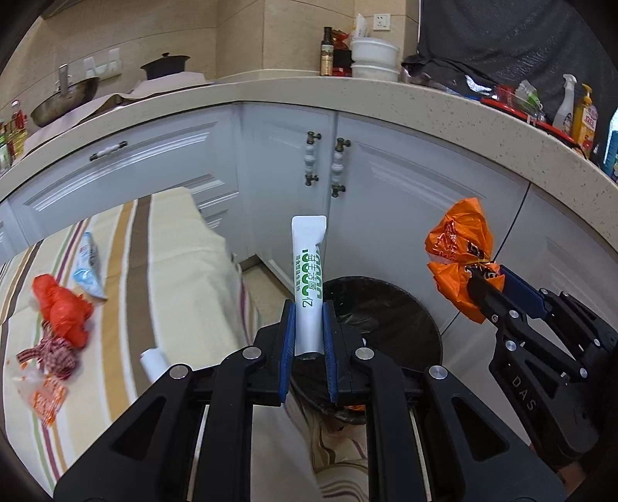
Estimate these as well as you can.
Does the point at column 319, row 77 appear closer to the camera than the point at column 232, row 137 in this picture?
yes

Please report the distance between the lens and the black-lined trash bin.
41.1 cm

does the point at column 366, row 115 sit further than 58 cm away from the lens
no

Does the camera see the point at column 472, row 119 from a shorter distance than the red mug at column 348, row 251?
can't see any red mug

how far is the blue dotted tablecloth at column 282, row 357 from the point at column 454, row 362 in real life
not in view

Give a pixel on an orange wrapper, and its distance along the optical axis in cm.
column 460, row 247, 14.6 cm

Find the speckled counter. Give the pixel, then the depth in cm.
column 425, row 104, 23.5 cm

